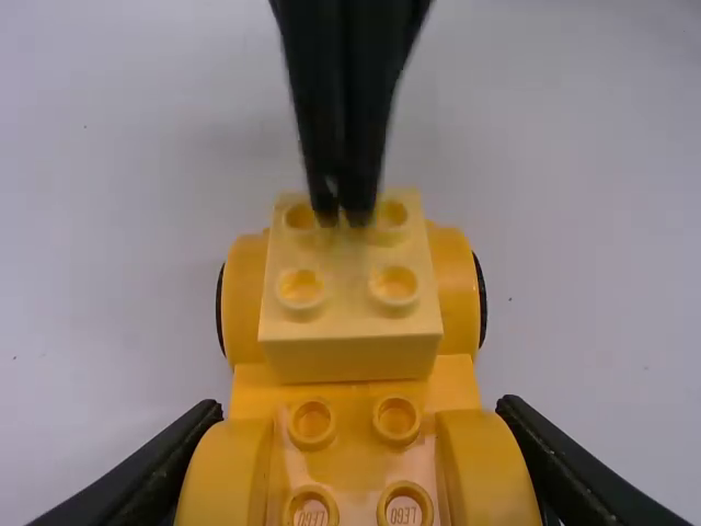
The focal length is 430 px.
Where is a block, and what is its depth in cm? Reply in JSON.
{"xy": [352, 309], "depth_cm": 7.6}
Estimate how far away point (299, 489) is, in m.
0.07
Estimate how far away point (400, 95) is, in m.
0.19
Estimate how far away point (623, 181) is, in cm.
15.6
